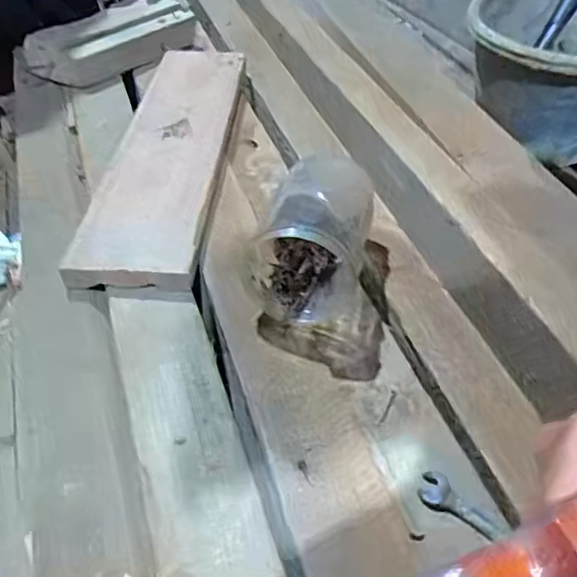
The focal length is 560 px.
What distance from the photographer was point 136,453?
0.406 meters

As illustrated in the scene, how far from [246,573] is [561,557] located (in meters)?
0.216

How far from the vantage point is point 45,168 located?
0.649 m

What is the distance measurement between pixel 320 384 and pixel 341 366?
3.0 centimetres

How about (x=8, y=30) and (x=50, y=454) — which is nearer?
(x=50, y=454)

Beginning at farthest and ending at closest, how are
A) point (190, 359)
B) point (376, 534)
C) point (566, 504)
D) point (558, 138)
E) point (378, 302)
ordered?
point (558, 138) > point (378, 302) > point (190, 359) > point (376, 534) > point (566, 504)

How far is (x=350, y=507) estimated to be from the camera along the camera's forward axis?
1.243 ft

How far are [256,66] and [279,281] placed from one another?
0.478 meters

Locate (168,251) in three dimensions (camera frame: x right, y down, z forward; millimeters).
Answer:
(-113, -35, 524)

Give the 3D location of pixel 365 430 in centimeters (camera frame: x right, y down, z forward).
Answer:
(5.9, 10.9, 42.8)

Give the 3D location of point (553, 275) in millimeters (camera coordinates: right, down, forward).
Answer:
(274, -13, 576)

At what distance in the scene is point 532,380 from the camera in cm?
52.6

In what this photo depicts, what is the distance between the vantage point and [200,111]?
72.9 centimetres

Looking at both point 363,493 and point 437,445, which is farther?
point 437,445

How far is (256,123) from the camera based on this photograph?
0.755 metres

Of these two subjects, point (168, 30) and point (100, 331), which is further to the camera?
point (168, 30)

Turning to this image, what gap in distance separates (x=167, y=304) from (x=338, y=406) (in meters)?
0.182

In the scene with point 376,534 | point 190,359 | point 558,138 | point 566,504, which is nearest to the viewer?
point 566,504

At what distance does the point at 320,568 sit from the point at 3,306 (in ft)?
1.632

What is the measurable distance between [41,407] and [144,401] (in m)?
0.081

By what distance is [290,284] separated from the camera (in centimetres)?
51.5

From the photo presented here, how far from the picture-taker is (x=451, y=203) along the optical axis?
2.079ft

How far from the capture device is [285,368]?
45.9 cm
